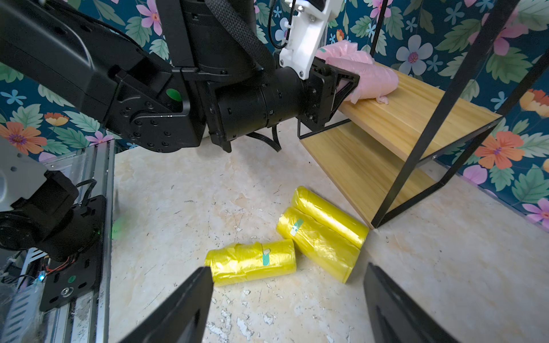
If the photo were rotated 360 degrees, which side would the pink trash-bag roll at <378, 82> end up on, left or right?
Right

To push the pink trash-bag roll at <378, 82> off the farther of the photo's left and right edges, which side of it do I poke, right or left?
Right

